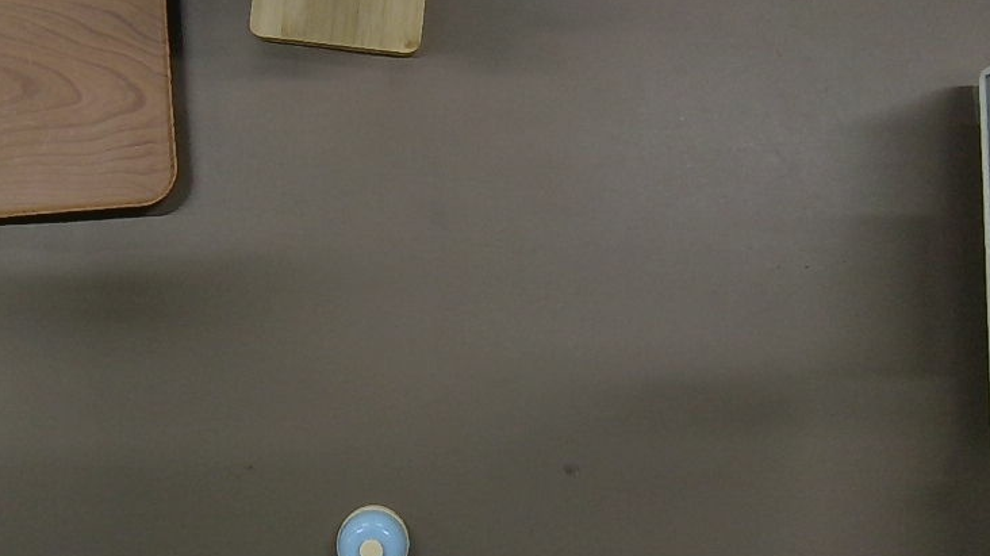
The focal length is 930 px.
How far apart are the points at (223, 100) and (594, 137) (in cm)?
34.9
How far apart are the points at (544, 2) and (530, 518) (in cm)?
48.0
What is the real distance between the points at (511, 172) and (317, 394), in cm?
27.0
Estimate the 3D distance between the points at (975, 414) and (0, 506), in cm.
88.1
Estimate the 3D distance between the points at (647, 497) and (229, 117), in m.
0.52
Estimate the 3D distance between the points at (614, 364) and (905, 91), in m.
0.38
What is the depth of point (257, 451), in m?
0.84
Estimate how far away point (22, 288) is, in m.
0.84
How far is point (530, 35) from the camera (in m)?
0.88
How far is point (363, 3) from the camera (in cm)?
86.7
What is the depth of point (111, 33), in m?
0.86
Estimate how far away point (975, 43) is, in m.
0.88
